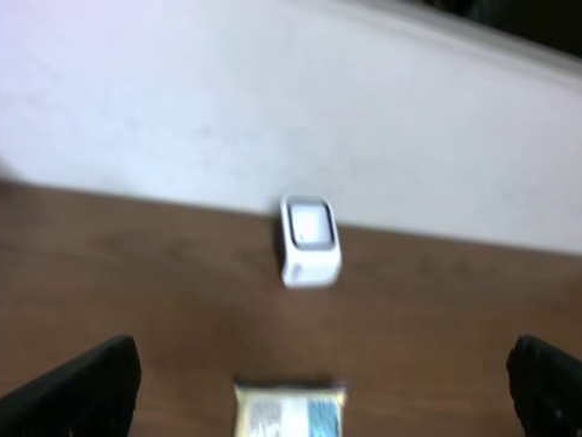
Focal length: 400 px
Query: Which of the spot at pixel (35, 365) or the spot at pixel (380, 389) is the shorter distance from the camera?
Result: the spot at pixel (35, 365)
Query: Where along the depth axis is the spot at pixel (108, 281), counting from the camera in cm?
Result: 54.0 centimetres
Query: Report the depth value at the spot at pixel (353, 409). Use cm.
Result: 50.1 centimetres
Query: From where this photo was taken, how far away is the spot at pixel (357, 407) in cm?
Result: 50.4 centimetres
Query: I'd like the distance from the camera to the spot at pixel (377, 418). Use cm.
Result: 50.0 centimetres
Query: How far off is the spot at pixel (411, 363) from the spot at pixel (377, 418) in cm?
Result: 10.6 centimetres
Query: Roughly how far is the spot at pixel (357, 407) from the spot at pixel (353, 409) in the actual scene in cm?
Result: 0.6 centimetres
